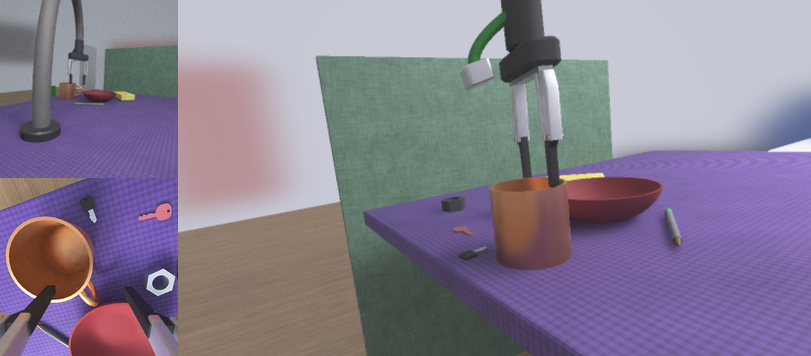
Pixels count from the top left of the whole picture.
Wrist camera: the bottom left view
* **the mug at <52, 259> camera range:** 19.6 cm.
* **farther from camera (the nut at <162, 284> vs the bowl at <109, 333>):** The bowl.
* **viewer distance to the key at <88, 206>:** 17.3 cm.
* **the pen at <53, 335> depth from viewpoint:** 23.3 cm.
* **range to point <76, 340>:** 20.9 cm.
